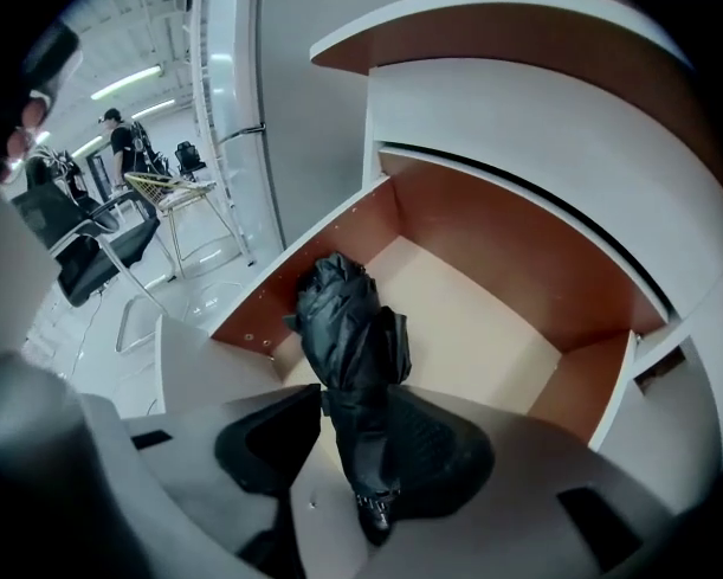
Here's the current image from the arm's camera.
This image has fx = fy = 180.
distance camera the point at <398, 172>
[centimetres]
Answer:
17 centimetres
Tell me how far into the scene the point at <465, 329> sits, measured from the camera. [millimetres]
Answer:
183 millimetres
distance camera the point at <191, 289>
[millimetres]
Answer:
784 millimetres
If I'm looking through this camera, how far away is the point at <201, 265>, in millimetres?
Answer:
925 millimetres
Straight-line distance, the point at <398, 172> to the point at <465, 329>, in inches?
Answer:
7 inches
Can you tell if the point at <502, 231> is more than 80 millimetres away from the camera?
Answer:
yes
